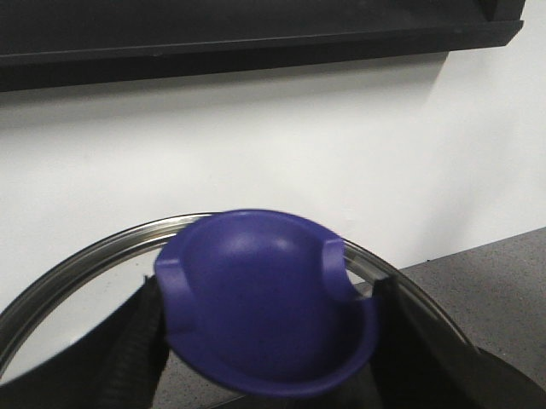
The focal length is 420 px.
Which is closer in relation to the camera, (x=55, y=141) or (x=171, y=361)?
(x=55, y=141)

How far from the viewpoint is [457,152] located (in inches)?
20.26

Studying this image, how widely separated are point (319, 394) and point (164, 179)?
316mm

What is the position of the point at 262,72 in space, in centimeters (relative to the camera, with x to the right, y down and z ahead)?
(-1.0, -10.3, 37.4)

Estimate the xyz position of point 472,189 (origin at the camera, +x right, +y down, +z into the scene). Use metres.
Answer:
(0.261, 0.002, 0.556)

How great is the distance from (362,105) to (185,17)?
0.687ft

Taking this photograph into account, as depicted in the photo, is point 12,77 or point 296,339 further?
point 12,77

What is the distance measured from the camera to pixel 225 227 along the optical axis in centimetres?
12.7

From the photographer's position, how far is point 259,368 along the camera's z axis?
10.3 centimetres

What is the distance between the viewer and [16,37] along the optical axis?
0.257 m

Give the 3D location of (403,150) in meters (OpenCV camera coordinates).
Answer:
(0.147, -0.043, 0.479)

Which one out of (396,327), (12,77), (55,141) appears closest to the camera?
(396,327)

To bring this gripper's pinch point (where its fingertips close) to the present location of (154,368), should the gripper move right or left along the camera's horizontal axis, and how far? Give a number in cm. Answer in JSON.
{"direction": "left", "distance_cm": 2.7}

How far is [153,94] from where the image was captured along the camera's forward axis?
0.345 m

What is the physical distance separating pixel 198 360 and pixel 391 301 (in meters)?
0.046

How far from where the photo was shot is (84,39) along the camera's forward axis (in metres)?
0.271

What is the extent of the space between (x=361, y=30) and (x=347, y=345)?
28.2 cm

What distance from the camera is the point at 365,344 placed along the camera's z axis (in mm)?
99

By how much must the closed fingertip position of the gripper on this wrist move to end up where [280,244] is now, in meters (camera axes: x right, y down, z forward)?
(0.002, -0.015, 0.013)

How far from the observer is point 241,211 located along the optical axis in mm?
130

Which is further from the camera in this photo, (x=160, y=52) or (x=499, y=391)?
(x=160, y=52)

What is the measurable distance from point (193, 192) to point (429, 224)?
324 mm

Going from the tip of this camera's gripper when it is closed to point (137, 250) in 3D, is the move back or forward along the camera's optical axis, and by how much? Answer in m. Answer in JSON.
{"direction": "forward", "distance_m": 0.061}

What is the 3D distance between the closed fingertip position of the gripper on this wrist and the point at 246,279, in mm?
12

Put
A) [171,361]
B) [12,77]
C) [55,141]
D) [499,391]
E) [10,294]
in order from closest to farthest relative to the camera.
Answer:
[499,391] < [12,77] < [55,141] < [10,294] < [171,361]

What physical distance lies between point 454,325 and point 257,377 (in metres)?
0.103

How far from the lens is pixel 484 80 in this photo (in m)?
0.480
